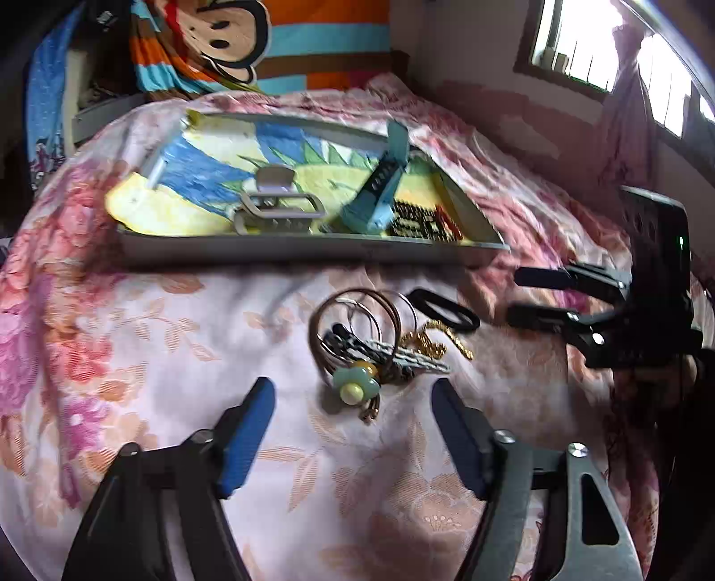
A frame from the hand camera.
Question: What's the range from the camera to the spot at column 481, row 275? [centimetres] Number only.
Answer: 25.9

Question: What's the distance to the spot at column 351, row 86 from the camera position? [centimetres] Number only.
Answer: 115.6

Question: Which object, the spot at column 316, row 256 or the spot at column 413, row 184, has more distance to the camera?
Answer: spot at column 413, row 184

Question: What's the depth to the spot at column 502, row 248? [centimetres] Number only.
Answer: 23.5

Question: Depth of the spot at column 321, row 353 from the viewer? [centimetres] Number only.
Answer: 15.3

